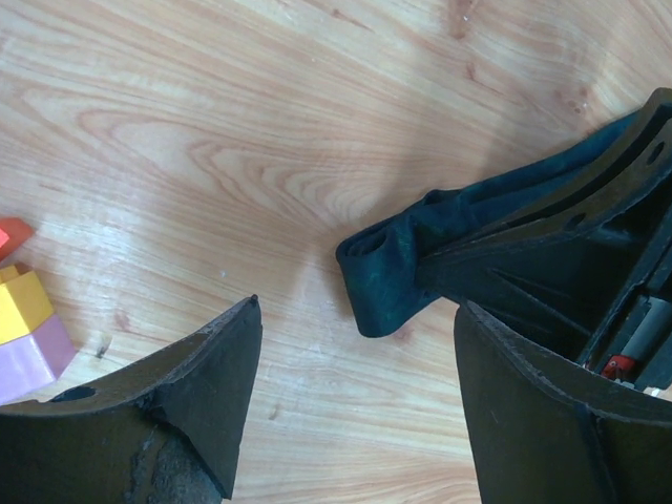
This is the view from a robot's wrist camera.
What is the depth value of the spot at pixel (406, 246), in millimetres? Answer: 207 mm
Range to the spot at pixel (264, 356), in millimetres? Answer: 221 mm
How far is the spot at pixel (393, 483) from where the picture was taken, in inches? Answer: 9.9 in
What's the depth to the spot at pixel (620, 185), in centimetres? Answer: 14.3 cm
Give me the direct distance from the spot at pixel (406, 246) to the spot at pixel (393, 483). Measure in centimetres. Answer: 14.0 cm
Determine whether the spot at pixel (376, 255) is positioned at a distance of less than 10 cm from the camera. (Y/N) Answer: N
